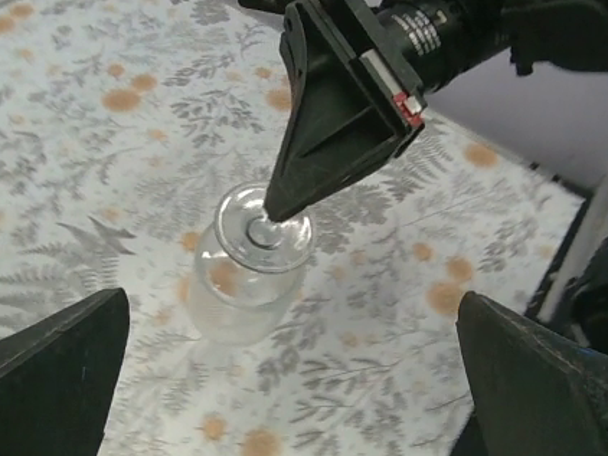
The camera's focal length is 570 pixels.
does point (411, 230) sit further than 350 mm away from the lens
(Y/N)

Y

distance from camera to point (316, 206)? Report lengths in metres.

~0.566 m

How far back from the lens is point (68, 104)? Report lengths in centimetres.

~60.1 cm

